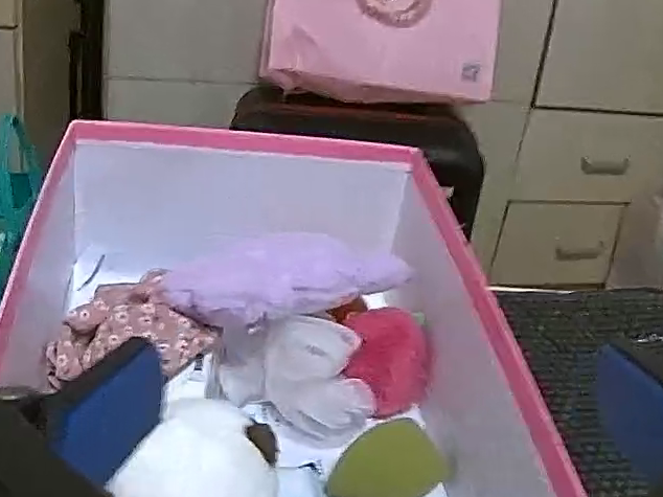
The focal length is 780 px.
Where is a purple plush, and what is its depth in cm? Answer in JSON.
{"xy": [260, 278], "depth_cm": 36.0}
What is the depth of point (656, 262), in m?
1.362
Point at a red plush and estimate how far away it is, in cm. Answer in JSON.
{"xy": [394, 359], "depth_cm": 38.9}
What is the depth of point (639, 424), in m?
0.122
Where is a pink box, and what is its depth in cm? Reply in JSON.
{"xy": [139, 198], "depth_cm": 44.3}
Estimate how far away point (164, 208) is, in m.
0.449
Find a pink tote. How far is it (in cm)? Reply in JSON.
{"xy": [389, 0], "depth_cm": 105.4}
